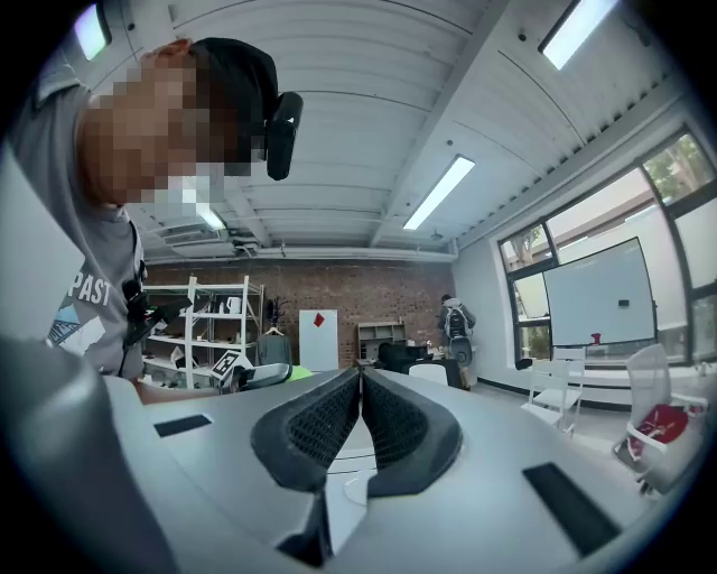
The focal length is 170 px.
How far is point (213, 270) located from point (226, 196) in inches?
76.16

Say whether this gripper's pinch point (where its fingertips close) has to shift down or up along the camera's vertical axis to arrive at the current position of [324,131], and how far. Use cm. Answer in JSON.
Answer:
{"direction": "up", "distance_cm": 137.4}

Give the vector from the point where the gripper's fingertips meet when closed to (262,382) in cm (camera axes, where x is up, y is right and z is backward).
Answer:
(-9.6, -14.4, -11.5)

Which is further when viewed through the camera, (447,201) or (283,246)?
(283,246)

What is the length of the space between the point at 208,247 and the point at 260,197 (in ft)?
4.655

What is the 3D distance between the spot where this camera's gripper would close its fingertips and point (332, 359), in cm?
228.8

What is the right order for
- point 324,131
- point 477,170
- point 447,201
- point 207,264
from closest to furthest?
1. point 324,131
2. point 477,170
3. point 447,201
4. point 207,264

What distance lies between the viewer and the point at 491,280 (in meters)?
2.491

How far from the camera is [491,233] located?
2455 millimetres

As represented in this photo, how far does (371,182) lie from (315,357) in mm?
2288

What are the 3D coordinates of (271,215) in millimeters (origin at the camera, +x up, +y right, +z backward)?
(1040, -1303, -2237)

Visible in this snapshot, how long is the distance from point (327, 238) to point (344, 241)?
333 millimetres

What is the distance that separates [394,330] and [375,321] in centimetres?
37.1

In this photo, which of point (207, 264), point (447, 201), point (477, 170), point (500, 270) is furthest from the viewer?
point (207, 264)

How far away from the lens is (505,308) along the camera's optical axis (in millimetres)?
2230

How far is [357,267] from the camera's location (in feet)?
10.358

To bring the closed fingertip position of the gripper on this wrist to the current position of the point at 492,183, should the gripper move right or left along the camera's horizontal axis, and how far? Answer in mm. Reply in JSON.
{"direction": "right", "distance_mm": 1673}

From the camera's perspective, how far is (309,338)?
7.120ft

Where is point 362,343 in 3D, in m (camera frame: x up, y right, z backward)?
(-0.962, 0.038, -2.772)

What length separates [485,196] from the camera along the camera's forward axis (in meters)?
1.882

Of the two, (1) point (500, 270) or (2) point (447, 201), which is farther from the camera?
(1) point (500, 270)

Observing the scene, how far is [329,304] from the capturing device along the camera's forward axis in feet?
9.575

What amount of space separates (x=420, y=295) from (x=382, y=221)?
67.50 inches

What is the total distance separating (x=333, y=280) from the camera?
302.4 centimetres

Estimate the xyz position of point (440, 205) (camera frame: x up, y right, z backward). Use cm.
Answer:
(115.2, 115.0, -216.3)

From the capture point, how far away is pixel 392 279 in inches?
126.57

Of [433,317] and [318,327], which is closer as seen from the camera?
[318,327]
